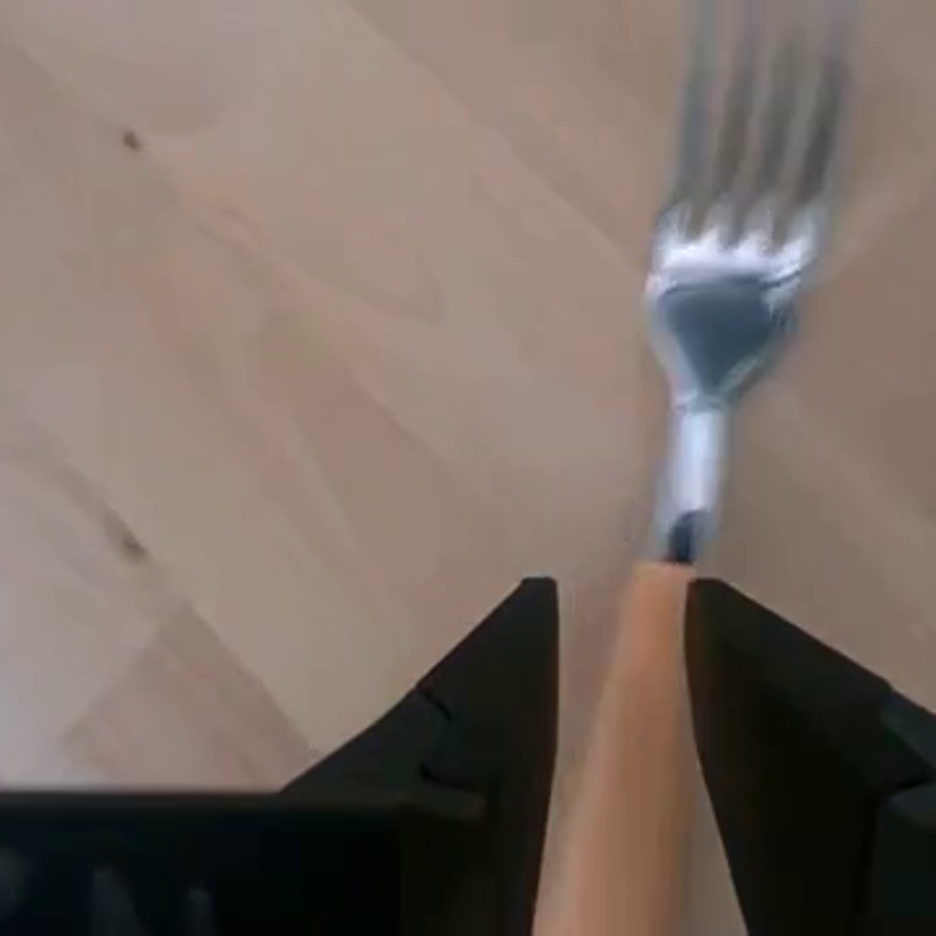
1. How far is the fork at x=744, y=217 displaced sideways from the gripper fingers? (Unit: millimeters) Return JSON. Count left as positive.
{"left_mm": -21}
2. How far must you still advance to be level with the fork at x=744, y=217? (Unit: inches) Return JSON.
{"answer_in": 1.9}
